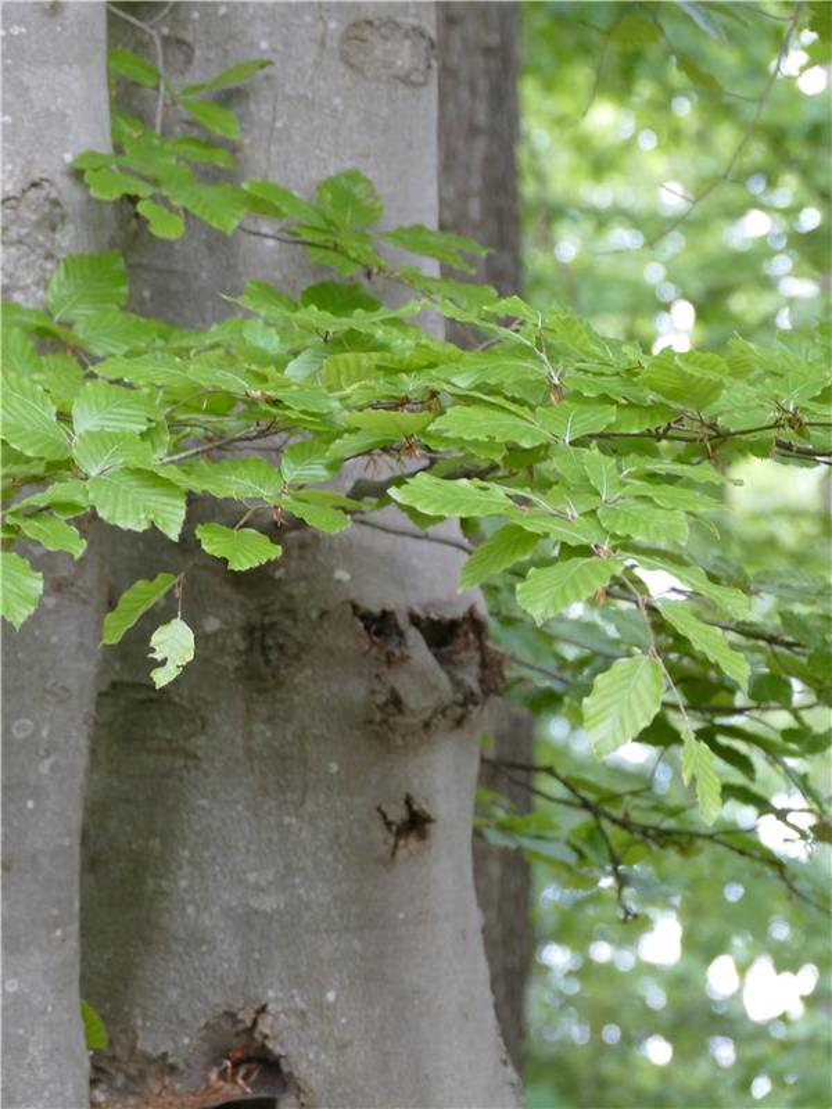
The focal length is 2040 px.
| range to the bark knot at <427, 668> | 1.54m |
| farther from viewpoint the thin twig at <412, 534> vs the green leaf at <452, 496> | the thin twig |
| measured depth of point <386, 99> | 1.70m |
